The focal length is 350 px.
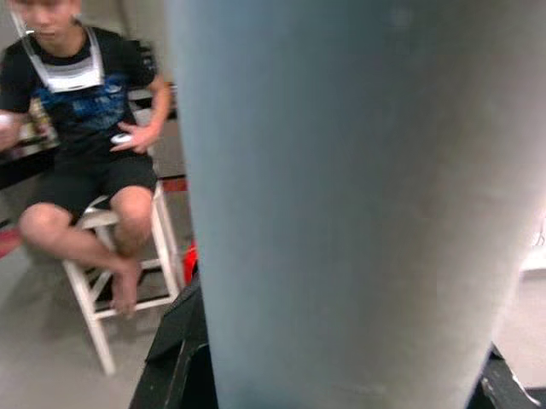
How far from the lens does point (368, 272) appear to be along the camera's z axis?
0.053 m

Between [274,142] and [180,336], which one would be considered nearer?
[274,142]

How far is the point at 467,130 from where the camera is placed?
0.044 meters

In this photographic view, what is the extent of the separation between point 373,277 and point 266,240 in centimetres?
1.7

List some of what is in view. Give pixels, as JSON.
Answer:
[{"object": "white stool", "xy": [82, 290]}]

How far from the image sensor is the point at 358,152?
0.046m

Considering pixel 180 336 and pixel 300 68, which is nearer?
pixel 300 68

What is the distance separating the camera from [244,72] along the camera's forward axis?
0.045 meters

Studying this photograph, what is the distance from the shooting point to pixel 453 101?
42mm

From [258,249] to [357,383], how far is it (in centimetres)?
3.2

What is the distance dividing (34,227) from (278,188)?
1.311 meters

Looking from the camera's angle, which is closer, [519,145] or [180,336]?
[519,145]

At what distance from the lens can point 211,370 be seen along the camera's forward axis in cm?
6.9

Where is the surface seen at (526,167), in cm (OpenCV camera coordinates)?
(3.6, -0.5, 4.7)

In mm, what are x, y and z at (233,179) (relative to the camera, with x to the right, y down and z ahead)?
(-6, -3, 52)

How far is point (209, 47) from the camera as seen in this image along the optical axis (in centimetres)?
4.7

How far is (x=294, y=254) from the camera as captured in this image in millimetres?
53
